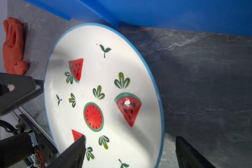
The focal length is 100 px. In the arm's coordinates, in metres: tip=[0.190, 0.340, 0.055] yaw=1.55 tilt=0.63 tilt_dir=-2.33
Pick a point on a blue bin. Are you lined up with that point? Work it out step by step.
Blue bin: pixel (186, 13)
Where the gripper would land, going straight down: (137, 133)
Offset right in the image ≈ 0.045 m
Offset up in the image ≈ 0.101 m
Image right, in the arm's axes = (cos(yaw), sin(yaw)) = (cos(1.55), sin(1.55)) = (0.021, 1.000)
Image up, in the arm's axes = (-sin(yaw), cos(yaw)) = (-1.000, 0.021)
Move = offset right × image right + offset up × image up = 0.045 × (0.021, 1.000) + 0.101 × (-1.000, 0.021) = (-0.100, 0.047) m
New position = tip + move = (0.190, 0.340) + (-0.100, 0.047) = (0.090, 0.387) m
Distance to move = √((-0.100)² + 0.047²) = 0.110 m
Lined up (within 0.02 m)? 0.110 ≥ 0.02, so no
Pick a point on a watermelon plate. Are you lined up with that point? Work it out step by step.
Watermelon plate: pixel (103, 73)
Where the gripper would land, going straight down: (137, 133)
Offset right in the image ≈ -0.044 m
Offset up in the image ≈ 0.063 m
Image right, in the arm's axes = (cos(yaw), sin(yaw)) = (cos(1.55), sin(1.55)) = (0.021, 1.000)
Image up, in the arm's axes = (-sin(yaw), cos(yaw)) = (-1.000, 0.021)
Move = offset right × image right + offset up × image up = -0.044 × (0.021, 1.000) + 0.063 × (-1.000, 0.021) = (-0.064, -0.043) m
New position = tip + move = (0.190, 0.340) + (-0.064, -0.043) = (0.126, 0.297) m
Distance to move = √((-0.064)² + (-0.043)²) = 0.077 m
Lined up (within 0.02 m)? 0.077 ≥ 0.02, so no
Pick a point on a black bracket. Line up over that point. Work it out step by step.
Black bracket: pixel (38, 136)
Where the gripper would land, going straight down: (137, 133)
Offset right in the image ≈ -0.285 m
Offset up in the image ≈ -0.082 m
Image right, in the arm's axes = (cos(yaw), sin(yaw)) = (cos(1.55), sin(1.55)) = (0.021, 1.000)
Image up, in the arm's axes = (-sin(yaw), cos(yaw)) = (-1.000, 0.021)
Move = offset right × image right + offset up × image up = -0.285 × (0.021, 1.000) + (-0.082) × (-1.000, 0.021) = (0.076, -0.287) m
New position = tip + move = (0.190, 0.340) + (0.076, -0.287) = (0.266, 0.053) m
Distance to move = √(0.076² + (-0.287)²) = 0.297 m
Lined up to begin with (within 0.02 m)? 0.297 ≥ 0.02, so no
